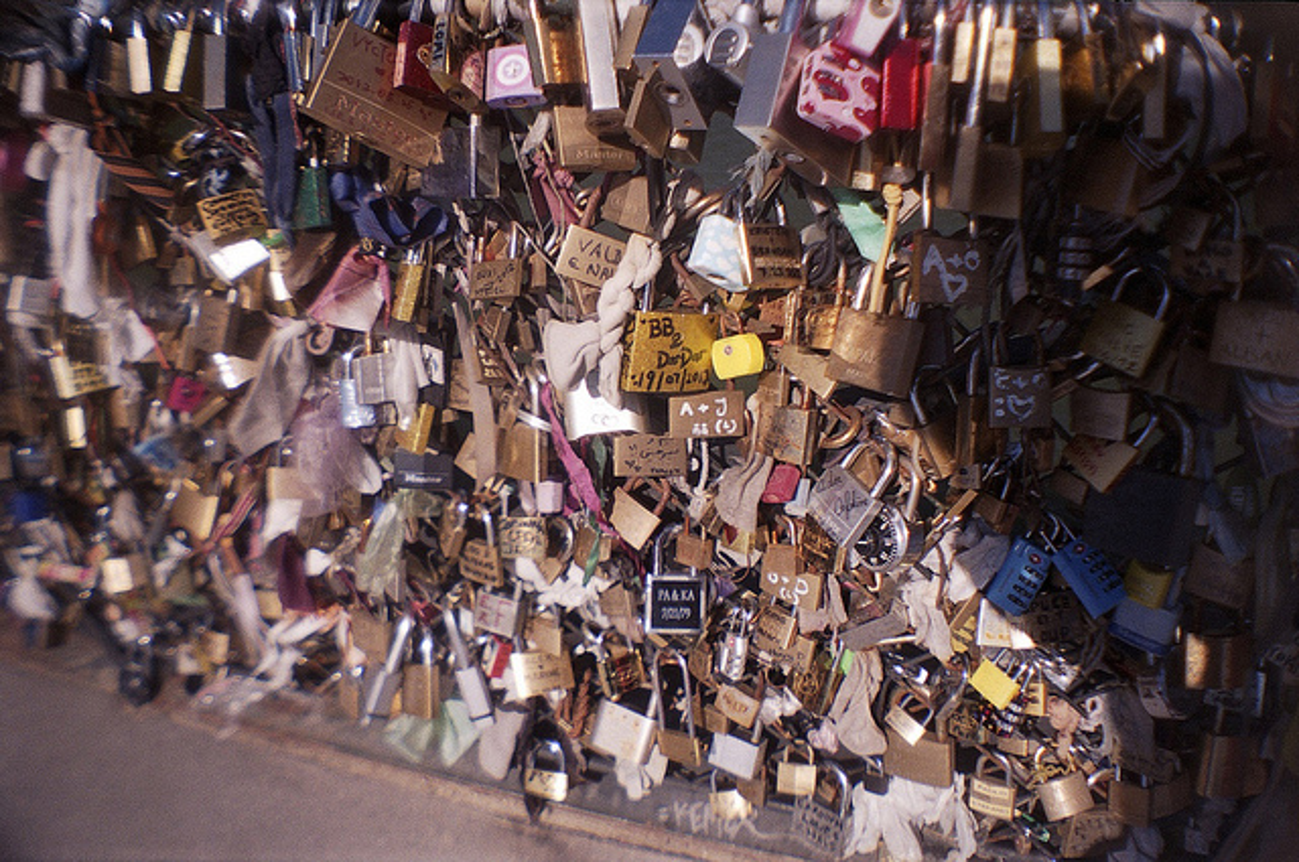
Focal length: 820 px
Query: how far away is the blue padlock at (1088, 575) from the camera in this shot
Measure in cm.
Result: 39.6 cm from the camera.
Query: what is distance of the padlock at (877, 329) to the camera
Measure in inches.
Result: It's roughly 14.1 in from the lens.
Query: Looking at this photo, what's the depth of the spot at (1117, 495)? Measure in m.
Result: Roughly 0.367 m from the viewpoint.
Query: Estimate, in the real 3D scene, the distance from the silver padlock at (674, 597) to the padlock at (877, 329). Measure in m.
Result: 0.228 m or so.
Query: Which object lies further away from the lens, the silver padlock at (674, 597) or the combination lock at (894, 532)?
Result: Looks like the silver padlock.
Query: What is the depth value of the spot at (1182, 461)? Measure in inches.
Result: Approximately 14.1 in.
